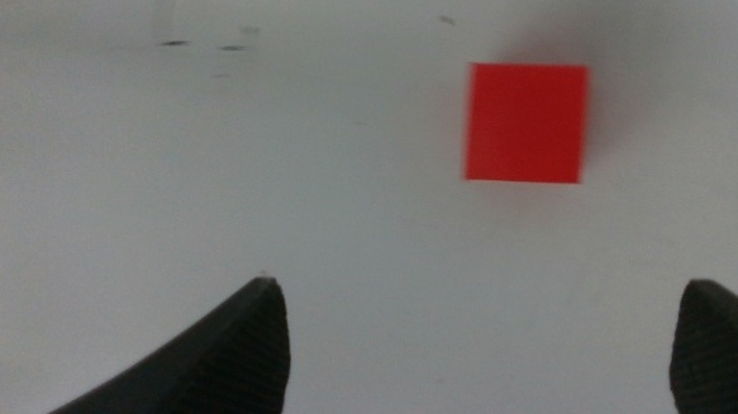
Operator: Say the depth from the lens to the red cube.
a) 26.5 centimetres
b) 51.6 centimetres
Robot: a) 26.5 centimetres
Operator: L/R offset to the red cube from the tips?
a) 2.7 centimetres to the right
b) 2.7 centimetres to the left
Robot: a) 2.7 centimetres to the right
